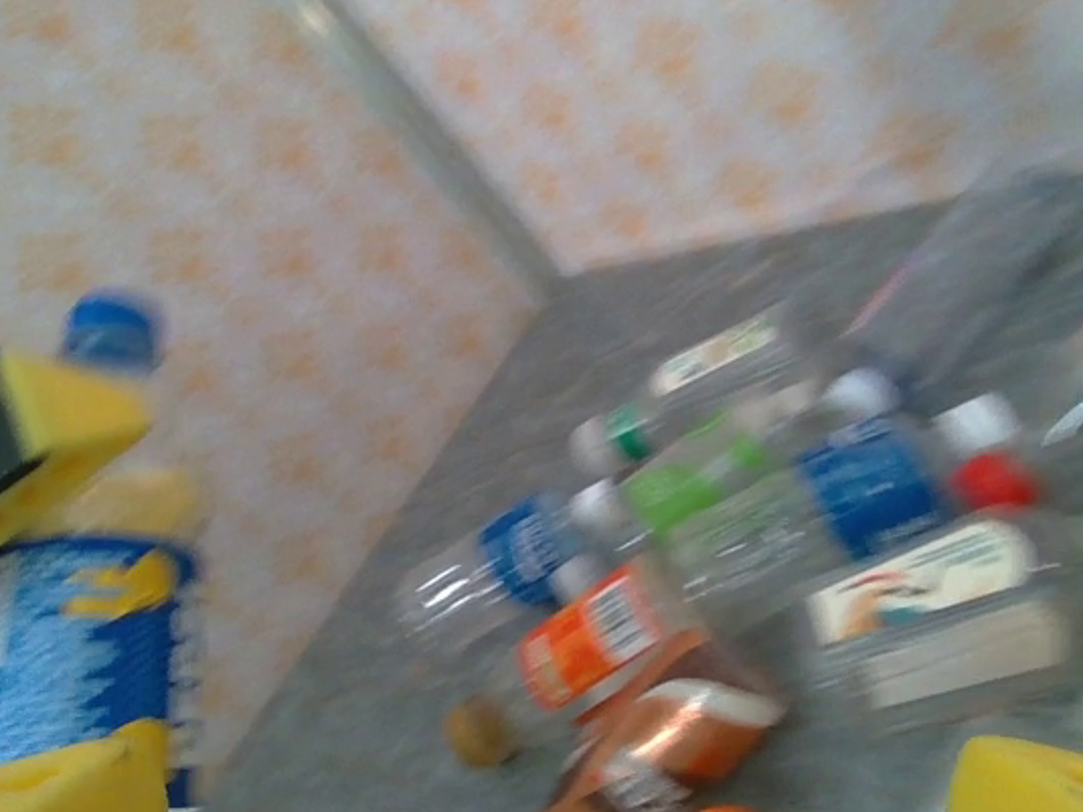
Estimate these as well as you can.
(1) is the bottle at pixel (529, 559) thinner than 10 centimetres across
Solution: yes
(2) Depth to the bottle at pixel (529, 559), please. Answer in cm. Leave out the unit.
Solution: 48.3
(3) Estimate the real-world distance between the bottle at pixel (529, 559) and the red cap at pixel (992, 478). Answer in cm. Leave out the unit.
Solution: 25.6
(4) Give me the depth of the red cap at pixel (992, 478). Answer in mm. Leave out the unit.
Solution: 326
